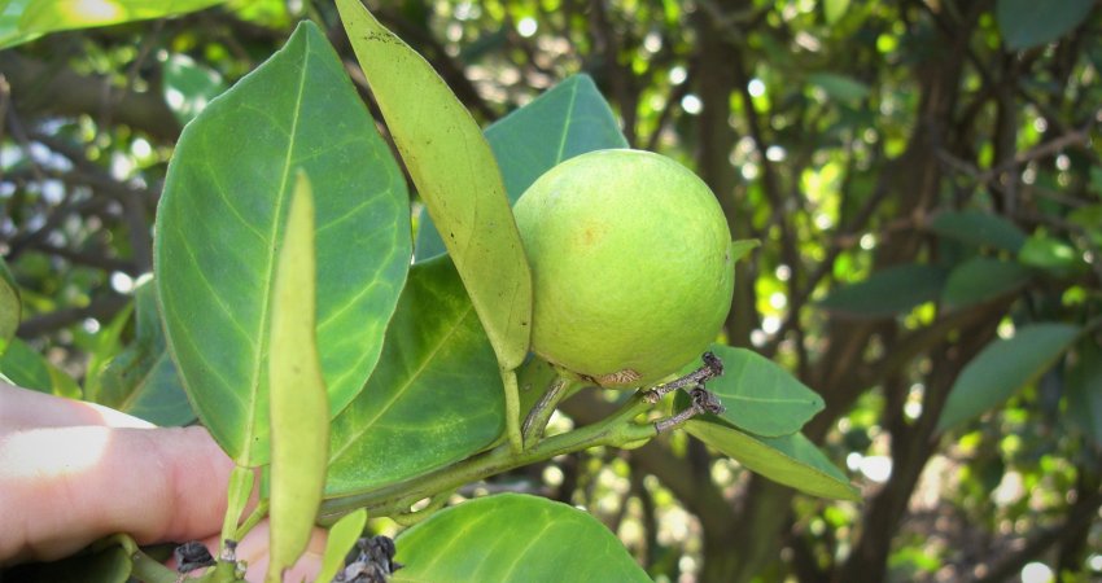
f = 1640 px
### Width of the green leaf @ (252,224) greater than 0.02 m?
Yes.

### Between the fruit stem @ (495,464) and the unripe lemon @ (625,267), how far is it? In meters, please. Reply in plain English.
My estimate is 0.047 m.

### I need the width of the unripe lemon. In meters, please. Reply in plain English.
0.039 m or so.

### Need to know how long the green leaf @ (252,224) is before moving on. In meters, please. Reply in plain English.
Around 0.077 m long.

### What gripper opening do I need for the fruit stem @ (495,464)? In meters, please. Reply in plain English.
Something like 0.004 m.

